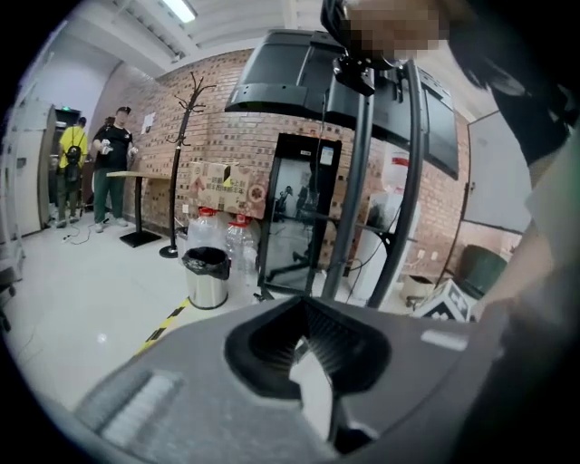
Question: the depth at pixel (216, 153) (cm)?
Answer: Approx. 112.0 centimeters

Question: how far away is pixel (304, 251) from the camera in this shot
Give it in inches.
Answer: Approx. 32.7 inches

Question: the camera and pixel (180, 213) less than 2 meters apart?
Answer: Yes

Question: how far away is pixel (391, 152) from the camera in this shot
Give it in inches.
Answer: Approx. 31.4 inches

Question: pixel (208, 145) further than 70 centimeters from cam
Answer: Yes

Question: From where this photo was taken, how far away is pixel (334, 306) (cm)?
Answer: Approx. 8.5 centimeters

